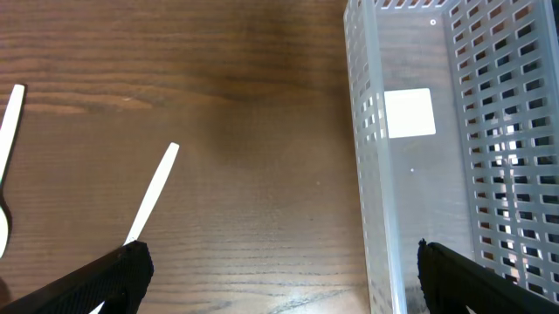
**Tell me the distance from the camera to the surface at (508, 289). A rough figure will do.**
Around 62 millimetres.

**What's the camera depth reading for the surface at (400, 174)? A rough figure will do.**
Around 269 millimetres.

**Say the depth of the surface at (471, 271). A rough figure will do.**
Around 71 millimetres.

**Camera distance of the surface at (353, 221)? A rough figure will do.**
Around 264 millimetres.

**how far away is the surface at (471, 271) from the surface at (66, 258)
A rough figure will do.**
Around 304 millimetres.

**Less than 470 millimetres from the camera: is that where the surface at (76, 19) is?**
Yes.

**I'd like the distance from the camera to the surface at (11, 133). A rough figure will do.**
Around 254 millimetres.

**What's the distance from my viewpoint to the surface at (66, 258)? A rough figure will do.**
Around 249 millimetres.

